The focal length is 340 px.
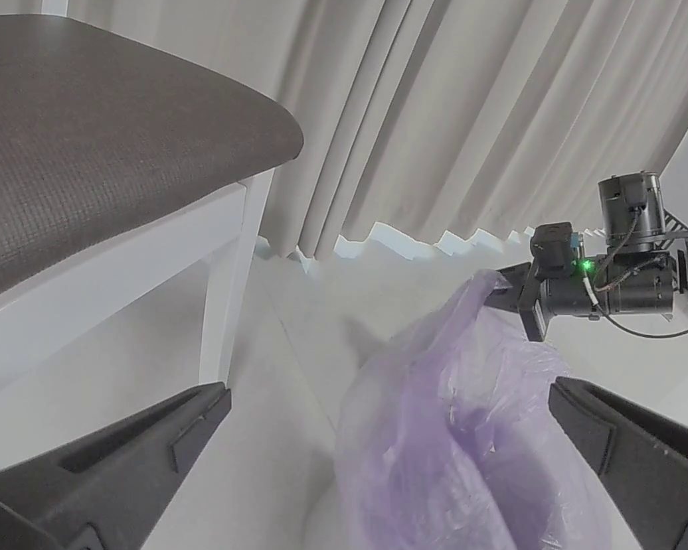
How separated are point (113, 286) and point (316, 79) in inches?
21.11

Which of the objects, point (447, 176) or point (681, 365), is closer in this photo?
point (447, 176)

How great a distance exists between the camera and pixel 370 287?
2.748ft

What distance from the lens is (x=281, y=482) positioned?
0.45m

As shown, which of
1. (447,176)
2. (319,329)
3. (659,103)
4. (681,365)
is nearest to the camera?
(319,329)

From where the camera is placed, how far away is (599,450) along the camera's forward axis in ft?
0.22

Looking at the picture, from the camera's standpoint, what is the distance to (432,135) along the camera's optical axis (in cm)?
80.7

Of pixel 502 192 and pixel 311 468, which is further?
pixel 502 192

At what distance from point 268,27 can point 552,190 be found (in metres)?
1.28

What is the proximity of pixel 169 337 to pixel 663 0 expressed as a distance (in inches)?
76.40

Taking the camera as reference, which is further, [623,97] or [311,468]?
[623,97]

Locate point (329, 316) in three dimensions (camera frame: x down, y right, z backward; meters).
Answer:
(0.087, -0.030, -0.726)

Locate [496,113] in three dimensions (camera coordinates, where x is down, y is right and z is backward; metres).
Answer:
(-0.407, 0.389, -0.761)

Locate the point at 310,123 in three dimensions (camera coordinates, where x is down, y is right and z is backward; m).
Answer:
(-0.275, -0.065, -0.593)

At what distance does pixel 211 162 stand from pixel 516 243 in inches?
56.76

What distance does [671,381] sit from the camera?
3.023 feet

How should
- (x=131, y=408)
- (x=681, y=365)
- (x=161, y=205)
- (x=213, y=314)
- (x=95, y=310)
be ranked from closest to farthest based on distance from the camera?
(x=161, y=205), (x=95, y=310), (x=213, y=314), (x=131, y=408), (x=681, y=365)

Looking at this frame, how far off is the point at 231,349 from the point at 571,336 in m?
1.02

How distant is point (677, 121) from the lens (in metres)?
1.58

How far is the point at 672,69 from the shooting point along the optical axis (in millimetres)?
1081

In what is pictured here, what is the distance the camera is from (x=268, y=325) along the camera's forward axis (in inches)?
25.75

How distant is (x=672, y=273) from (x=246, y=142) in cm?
35.0

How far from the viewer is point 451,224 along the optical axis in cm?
108.4
